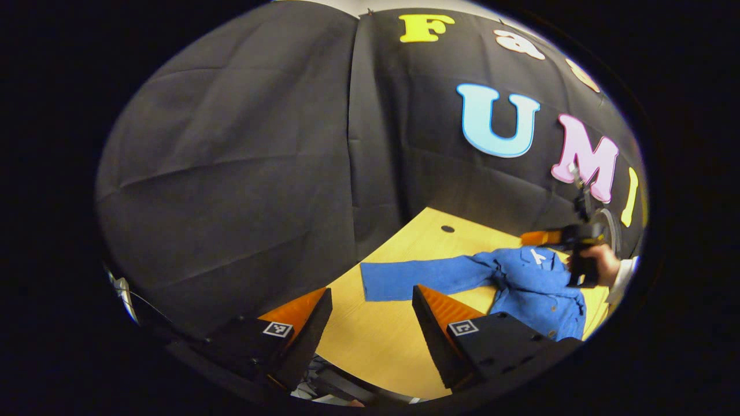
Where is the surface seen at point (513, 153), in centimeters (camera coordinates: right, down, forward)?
(52.2, -24.6, 48.9)

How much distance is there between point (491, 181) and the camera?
1.970ft

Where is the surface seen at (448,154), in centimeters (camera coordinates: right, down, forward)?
(31.4, -26.8, 65.8)

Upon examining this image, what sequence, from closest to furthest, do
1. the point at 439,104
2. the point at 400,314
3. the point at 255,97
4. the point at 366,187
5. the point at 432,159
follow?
the point at 400,314 → the point at 255,97 → the point at 439,104 → the point at 432,159 → the point at 366,187

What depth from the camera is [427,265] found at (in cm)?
46.4

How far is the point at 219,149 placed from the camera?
1.284 feet

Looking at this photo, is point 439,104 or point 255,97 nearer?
point 255,97

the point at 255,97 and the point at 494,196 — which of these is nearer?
the point at 255,97

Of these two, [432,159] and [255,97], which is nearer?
[255,97]

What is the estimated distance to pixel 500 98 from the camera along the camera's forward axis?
41.3 centimetres

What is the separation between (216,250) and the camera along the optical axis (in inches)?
18.56

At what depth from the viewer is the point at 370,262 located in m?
0.46

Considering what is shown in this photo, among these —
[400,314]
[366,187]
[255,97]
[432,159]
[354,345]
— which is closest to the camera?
[354,345]

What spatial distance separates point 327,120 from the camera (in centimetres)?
62.5

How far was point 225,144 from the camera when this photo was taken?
0.40 m

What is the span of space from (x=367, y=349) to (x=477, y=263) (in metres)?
0.41

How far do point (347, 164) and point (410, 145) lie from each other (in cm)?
29.4

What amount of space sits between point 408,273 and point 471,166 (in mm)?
520

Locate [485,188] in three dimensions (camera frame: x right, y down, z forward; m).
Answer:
(0.458, -0.113, 0.629)

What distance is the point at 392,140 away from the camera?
0.77 meters

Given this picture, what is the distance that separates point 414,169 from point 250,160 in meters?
0.66

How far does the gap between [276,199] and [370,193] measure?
458 millimetres

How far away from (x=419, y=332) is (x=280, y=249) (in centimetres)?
62.3
